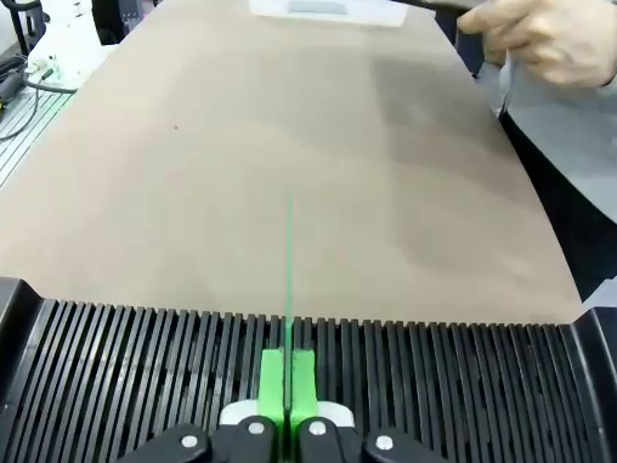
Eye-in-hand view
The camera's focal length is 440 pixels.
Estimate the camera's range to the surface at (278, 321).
0.290 metres from the camera.
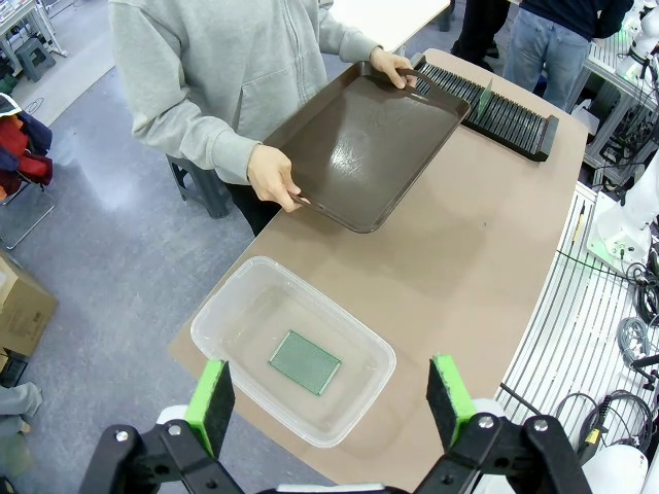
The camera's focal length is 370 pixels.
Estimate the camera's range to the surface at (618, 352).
0.774 metres from the camera.
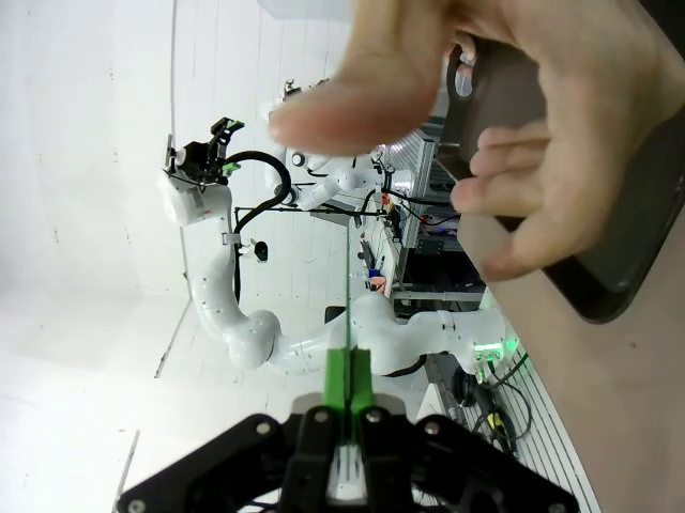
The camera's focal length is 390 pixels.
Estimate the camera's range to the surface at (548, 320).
0.566 metres from the camera.
